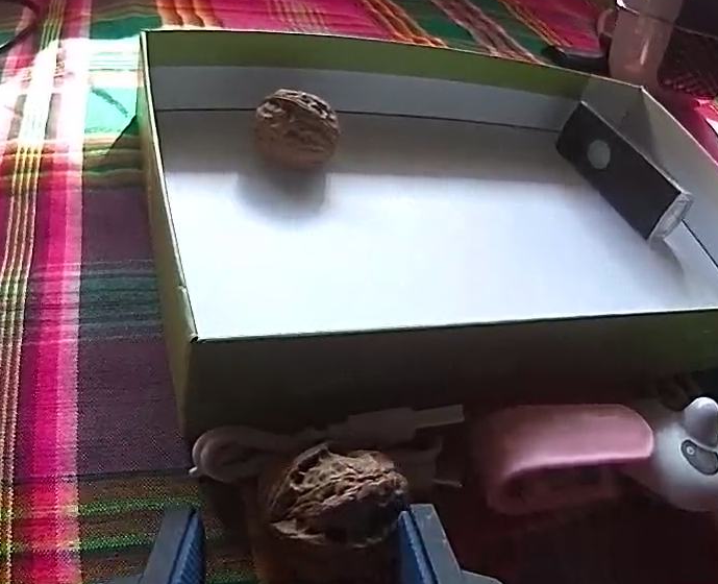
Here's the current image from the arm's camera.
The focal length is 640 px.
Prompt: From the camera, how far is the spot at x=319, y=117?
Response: 21.2 cm.

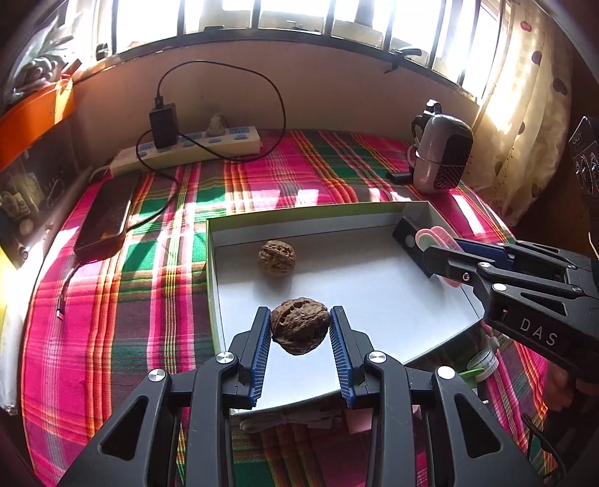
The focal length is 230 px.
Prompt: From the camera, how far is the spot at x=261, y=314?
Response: 11.1 cm.

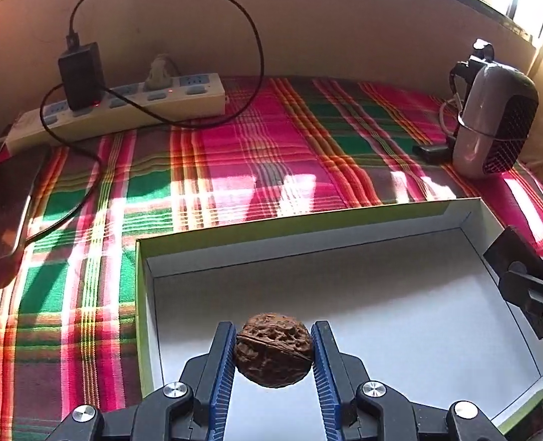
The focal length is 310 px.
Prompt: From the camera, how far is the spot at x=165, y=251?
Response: 15.5 cm.

